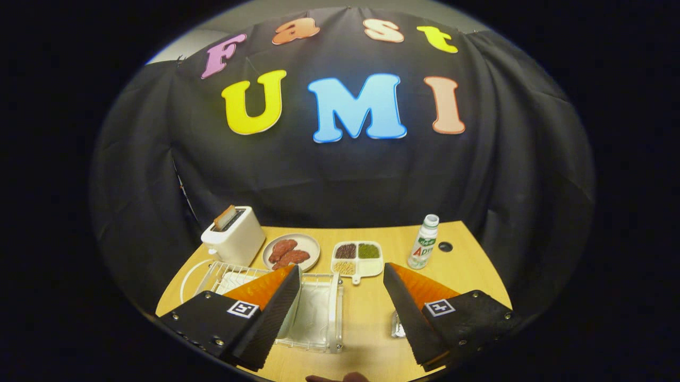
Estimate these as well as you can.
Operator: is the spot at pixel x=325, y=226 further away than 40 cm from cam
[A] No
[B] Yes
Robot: B
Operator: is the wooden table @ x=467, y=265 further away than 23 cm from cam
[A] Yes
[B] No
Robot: A
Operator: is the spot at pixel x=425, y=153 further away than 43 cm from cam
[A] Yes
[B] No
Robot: A
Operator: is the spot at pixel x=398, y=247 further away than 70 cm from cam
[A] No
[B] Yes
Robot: A
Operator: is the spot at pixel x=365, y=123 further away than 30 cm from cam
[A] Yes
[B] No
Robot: A
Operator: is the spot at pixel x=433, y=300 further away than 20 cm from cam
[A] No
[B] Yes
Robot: A
